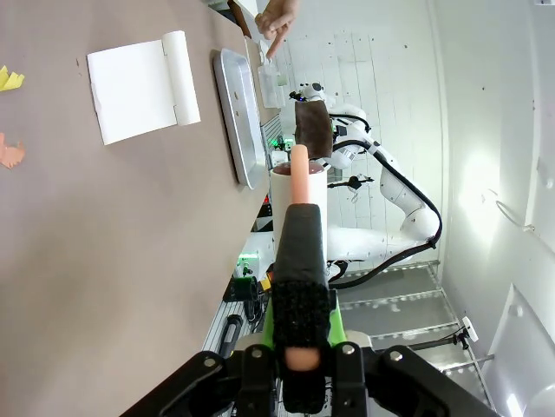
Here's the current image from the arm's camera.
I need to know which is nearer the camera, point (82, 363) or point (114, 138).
Point (82, 363).

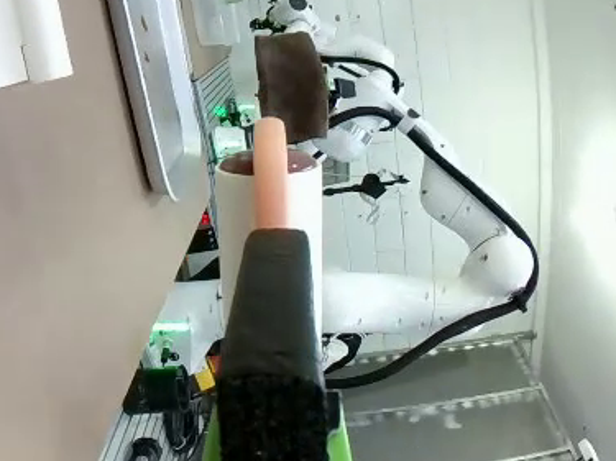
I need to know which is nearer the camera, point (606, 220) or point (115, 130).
Point (115, 130).

